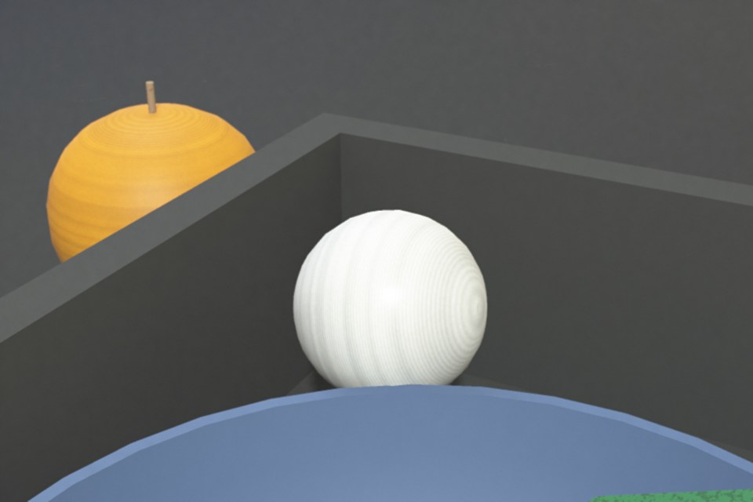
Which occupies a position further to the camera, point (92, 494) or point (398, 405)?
point (398, 405)

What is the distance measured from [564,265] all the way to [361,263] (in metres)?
0.10

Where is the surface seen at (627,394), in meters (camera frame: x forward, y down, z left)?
(0.312, 0.041, -0.072)

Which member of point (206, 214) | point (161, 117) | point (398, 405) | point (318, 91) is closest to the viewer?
point (398, 405)

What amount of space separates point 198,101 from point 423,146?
0.30 metres

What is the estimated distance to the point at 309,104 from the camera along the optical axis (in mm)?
583

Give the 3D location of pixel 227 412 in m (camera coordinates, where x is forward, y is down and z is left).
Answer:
(0.217, 0.032, 0.030)

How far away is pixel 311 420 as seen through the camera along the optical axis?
222mm

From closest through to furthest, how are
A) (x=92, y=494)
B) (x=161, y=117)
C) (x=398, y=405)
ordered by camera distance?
(x=92, y=494), (x=398, y=405), (x=161, y=117)

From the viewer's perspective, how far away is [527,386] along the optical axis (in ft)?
1.07

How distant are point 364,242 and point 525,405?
47mm

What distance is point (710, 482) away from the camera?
0.20 metres

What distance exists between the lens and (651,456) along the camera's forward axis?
212 millimetres

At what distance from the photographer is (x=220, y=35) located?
0.71 m

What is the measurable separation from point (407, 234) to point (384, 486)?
0.05m

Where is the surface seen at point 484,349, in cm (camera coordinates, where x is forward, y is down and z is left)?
(32.9, 3.0, -3.3)

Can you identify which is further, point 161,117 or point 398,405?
point 161,117

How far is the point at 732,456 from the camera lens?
0.20m

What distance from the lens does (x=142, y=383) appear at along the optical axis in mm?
259

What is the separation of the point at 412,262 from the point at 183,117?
0.16 metres

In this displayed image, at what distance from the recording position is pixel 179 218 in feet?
0.88
